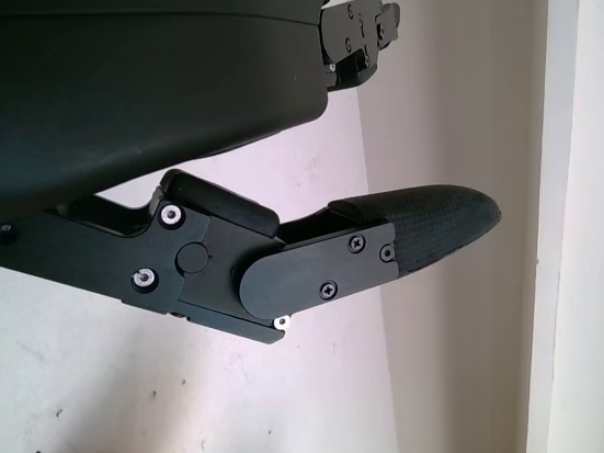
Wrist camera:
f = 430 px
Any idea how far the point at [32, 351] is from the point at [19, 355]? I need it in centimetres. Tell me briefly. Straight-line distance, the point at [32, 351] to the point at [19, 355]: 0.5cm.
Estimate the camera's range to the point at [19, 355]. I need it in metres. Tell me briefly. The distance from the camera to the point at [19, 355] is 0.162m.
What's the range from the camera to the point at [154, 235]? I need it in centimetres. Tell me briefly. The point at [154, 235] is at a depth of 7.5cm.
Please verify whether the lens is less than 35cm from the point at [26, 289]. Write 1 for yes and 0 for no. 1
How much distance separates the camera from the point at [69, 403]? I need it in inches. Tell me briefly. From the viewpoint of this photo, the point at [69, 403] is 7.2in away.
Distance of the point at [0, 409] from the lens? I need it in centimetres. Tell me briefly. From the lens, the point at [0, 409] is about 15.6cm away.
